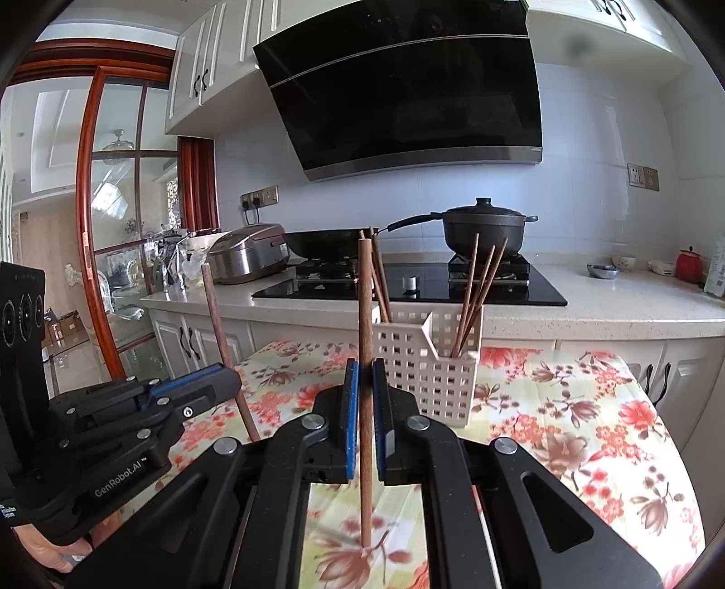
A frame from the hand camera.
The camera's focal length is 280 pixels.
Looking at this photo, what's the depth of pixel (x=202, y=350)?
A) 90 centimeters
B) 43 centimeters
A) 90 centimeters
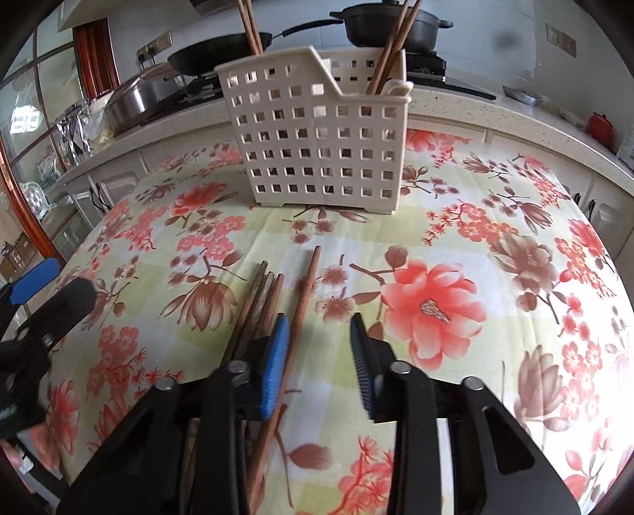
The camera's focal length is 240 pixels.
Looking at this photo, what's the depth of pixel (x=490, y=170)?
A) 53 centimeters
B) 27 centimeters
B) 27 centimeters
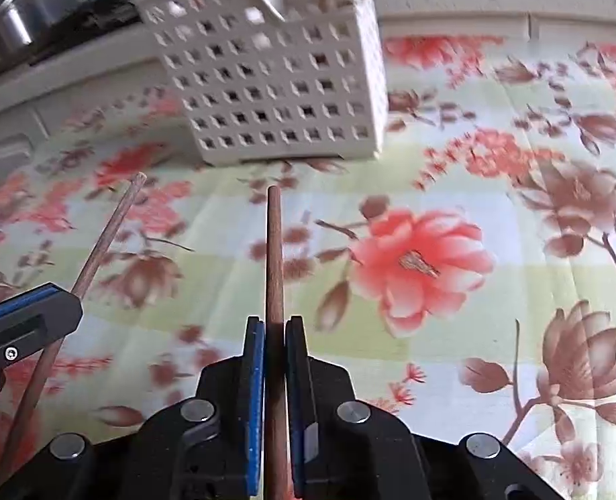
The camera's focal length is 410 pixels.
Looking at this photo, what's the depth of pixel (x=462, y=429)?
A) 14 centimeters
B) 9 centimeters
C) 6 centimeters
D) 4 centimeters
A) 14 centimeters
